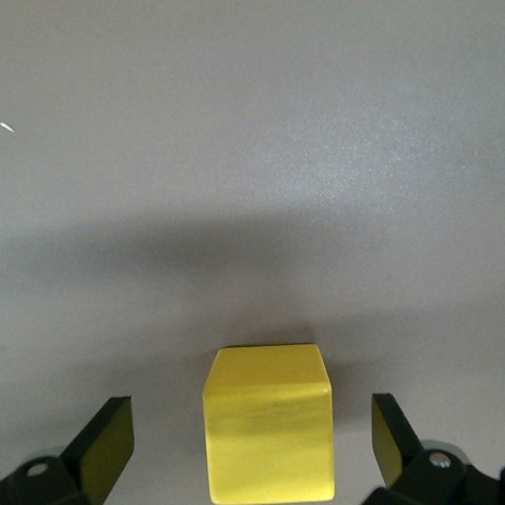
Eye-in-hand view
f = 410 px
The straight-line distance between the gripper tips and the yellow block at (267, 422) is 1.1 cm.
